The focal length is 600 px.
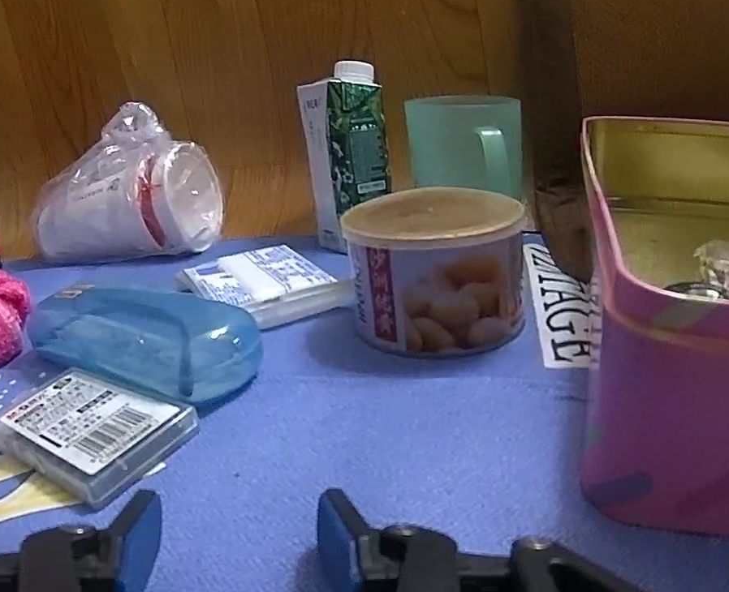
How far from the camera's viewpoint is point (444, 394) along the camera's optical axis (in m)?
0.235

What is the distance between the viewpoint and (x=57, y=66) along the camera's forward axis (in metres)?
0.498

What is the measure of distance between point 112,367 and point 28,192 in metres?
0.426

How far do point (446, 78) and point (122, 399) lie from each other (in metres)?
0.345

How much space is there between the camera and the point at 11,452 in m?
0.202

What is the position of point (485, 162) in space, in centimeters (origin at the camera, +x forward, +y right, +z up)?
(34.3, 7.2, 7.8)

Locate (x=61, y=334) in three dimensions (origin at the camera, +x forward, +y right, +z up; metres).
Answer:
(0.267, -0.146, -0.017)

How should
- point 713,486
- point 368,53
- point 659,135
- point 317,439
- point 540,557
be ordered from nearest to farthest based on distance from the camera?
point 540,557 < point 713,486 < point 317,439 < point 659,135 < point 368,53

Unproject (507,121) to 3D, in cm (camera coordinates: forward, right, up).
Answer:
(34.6, 8.8, 10.5)

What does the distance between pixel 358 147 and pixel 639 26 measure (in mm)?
223

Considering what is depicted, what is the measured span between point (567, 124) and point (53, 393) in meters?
0.372

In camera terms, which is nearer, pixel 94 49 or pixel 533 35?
pixel 533 35

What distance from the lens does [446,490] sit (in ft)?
0.604

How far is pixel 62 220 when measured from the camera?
1.449 ft

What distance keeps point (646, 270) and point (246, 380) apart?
218mm

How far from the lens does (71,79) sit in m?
0.501

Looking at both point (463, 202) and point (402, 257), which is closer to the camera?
point (402, 257)

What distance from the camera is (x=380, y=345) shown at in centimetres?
26.6

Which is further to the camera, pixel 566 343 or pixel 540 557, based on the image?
pixel 566 343

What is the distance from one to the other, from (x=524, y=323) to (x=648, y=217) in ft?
0.504

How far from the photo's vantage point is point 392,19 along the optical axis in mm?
430

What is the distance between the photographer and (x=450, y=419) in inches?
8.67

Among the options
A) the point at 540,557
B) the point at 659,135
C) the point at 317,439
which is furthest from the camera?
the point at 659,135
